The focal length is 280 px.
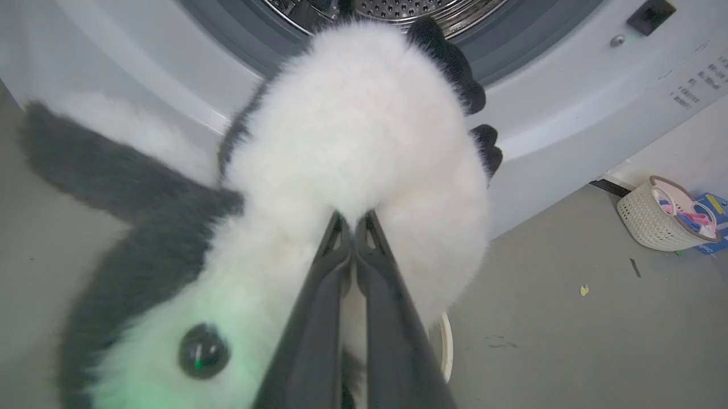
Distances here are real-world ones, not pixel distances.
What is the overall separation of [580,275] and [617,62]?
2.468 feet

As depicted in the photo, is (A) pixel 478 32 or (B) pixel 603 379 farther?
(B) pixel 603 379

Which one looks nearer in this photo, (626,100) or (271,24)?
(626,100)

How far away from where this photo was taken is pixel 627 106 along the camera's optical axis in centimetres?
21.1

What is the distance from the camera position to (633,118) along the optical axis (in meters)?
0.218

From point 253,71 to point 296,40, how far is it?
5.9 centimetres

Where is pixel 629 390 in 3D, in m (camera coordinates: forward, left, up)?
(0.591, -0.628, -0.445)

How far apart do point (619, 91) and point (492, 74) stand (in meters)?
0.103

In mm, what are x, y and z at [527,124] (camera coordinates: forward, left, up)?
(255, -158, 69)

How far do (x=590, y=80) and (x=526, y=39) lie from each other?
2.78 inches

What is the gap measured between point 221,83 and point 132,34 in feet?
0.252

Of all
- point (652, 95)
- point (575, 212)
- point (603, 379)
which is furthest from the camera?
point (575, 212)

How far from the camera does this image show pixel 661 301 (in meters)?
0.812

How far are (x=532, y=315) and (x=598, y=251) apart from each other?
0.425m

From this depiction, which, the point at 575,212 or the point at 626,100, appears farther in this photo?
the point at 575,212

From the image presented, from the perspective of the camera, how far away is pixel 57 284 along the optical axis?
35.7 cm

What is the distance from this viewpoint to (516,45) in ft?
0.669

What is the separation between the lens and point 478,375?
0.494 m

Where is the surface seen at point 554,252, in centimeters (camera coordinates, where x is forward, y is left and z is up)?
(75.3, -54.5, -15.2)

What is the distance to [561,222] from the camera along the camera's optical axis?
0.836m

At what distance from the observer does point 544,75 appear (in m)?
0.221

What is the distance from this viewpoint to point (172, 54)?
24.1 centimetres

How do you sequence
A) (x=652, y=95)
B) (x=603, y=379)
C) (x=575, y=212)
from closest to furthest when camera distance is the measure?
(x=652, y=95) < (x=603, y=379) < (x=575, y=212)
